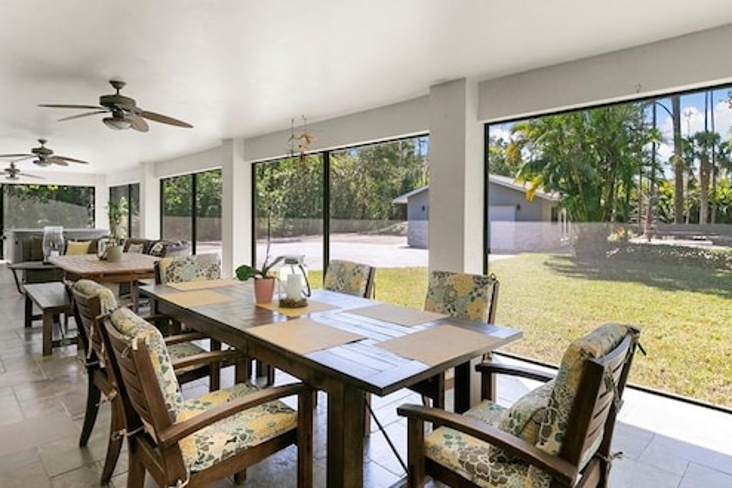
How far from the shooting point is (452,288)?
2728mm

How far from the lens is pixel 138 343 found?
1.47 m

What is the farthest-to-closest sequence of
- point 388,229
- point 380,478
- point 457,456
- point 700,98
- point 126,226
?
1. point 126,226
2. point 388,229
3. point 700,98
4. point 380,478
5. point 457,456

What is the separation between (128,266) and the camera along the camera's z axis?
4768 mm

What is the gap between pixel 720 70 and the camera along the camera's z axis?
2487 millimetres

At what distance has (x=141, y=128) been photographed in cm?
397

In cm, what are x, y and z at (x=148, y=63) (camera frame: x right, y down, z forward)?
(-173, -146, 337)

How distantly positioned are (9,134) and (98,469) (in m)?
6.22

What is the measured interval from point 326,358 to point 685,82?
9.55ft

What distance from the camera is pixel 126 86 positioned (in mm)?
4011

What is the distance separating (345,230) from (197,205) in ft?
13.9

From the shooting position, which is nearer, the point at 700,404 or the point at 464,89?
the point at 700,404

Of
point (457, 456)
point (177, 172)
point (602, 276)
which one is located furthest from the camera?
point (177, 172)

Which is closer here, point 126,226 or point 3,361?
point 3,361

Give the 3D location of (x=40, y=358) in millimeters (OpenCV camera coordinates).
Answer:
(-2973, 1028, 4112)

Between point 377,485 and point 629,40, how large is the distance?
3214 mm

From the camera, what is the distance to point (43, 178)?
1099cm

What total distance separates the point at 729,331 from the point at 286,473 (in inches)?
126

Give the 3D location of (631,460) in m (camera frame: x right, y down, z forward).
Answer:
(1.49, 1.20, 2.34)

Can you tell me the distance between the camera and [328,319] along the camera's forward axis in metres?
2.41

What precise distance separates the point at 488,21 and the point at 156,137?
5790mm

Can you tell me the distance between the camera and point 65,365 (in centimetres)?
393

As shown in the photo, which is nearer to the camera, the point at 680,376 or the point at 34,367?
the point at 680,376
